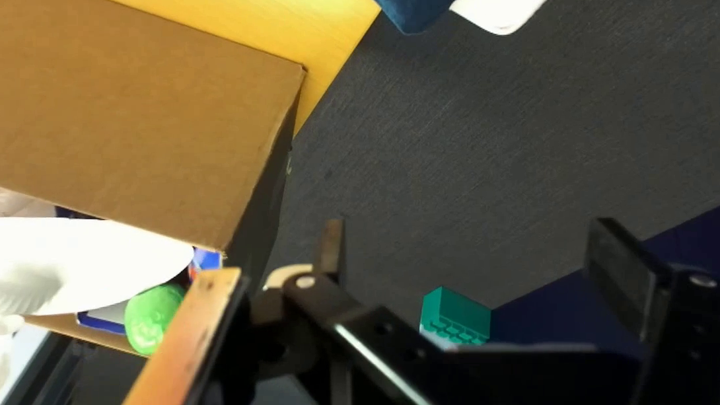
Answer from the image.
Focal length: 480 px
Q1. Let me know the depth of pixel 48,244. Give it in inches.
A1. 19.3 in

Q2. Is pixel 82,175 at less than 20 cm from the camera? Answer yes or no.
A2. no

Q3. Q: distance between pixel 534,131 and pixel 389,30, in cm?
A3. 55.8 cm

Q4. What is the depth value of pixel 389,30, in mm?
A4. 1342 mm

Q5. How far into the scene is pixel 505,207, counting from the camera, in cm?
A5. 179.8 cm

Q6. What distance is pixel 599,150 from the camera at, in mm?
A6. 1503 mm

